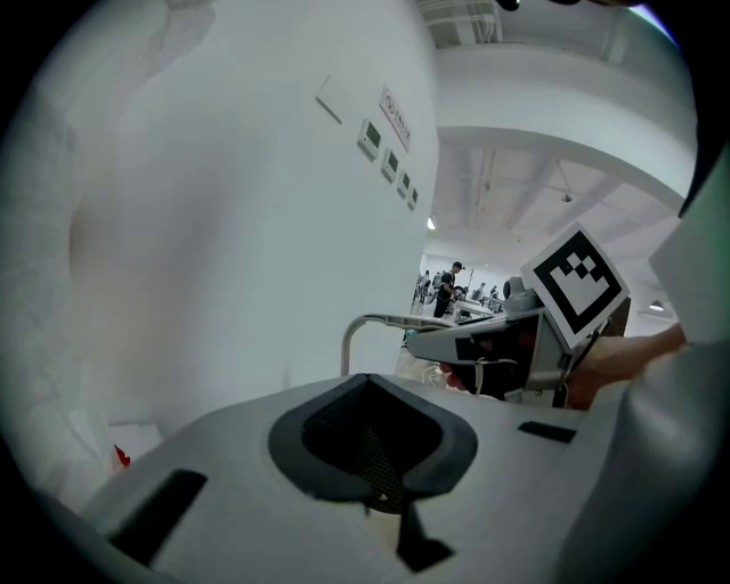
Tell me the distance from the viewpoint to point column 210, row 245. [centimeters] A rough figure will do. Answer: Approx. 19 centimeters
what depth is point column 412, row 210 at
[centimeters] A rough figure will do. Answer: Approx. 77 centimeters
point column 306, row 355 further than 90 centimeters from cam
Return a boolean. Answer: False
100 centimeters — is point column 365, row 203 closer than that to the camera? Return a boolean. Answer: True
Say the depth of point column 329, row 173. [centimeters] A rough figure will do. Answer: Approx. 33 centimeters
